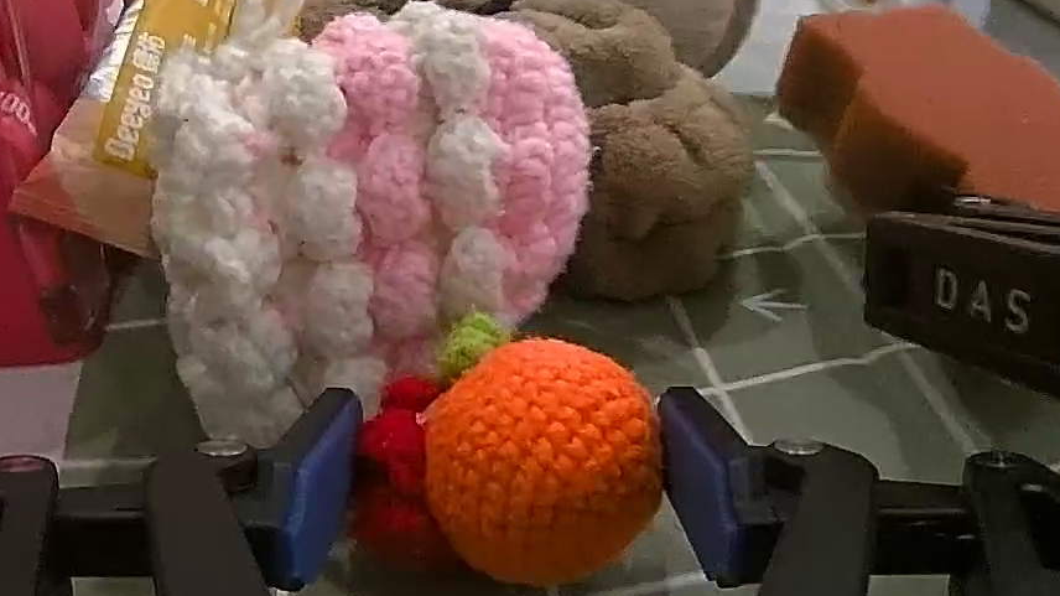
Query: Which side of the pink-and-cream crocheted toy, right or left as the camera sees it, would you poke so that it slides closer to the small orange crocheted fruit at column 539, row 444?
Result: Left
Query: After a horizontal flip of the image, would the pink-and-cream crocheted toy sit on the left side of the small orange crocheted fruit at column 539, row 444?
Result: No
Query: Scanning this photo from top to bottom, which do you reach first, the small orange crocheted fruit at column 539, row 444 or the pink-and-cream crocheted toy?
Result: The pink-and-cream crocheted toy
